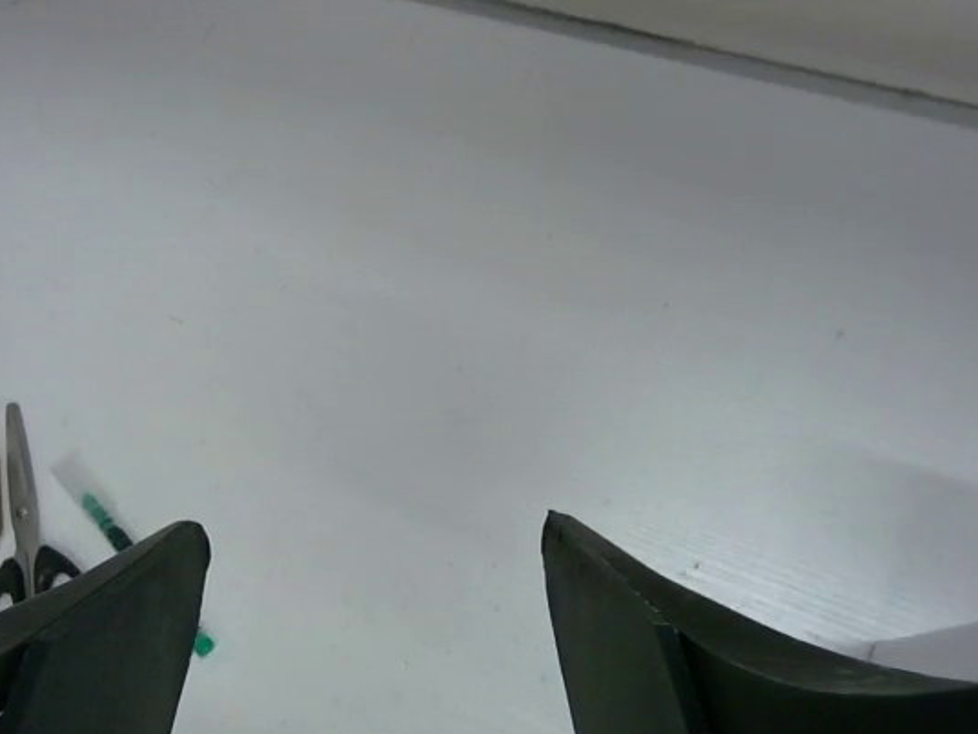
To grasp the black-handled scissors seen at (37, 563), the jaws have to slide left.
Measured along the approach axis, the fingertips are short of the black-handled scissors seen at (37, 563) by 116 mm.
